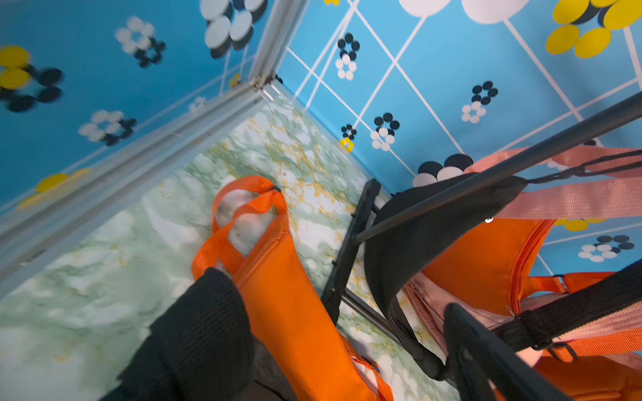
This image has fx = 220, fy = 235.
Q: Determine if the bag at column 317, row 360 is positioned left of the end effector. (yes/no)
A: yes
Q: Advance the TCP 300 mm along its approach direction: would it remain short of the orange webbing strap at column 359, row 361? (yes/no)
A: no
Q: Estimate how far from the lens the bag at column 317, row 360 is.
A: around 291 mm
Q: how do i move the hand so it points straight at the orange webbing strap at column 359, row 361, left/right and up/down
A: right 42 mm, down 275 mm
